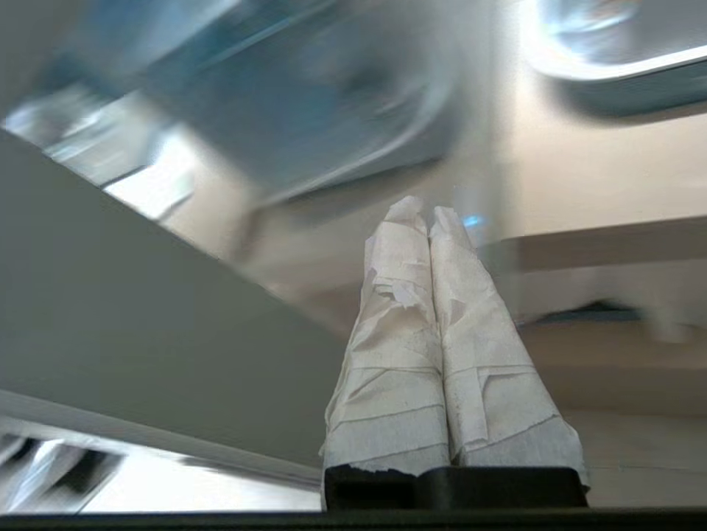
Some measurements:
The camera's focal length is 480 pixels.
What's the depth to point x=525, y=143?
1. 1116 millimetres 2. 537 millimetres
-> 2
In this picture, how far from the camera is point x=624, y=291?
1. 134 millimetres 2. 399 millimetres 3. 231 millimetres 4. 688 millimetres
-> 4
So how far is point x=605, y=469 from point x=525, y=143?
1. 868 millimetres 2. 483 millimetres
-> 1
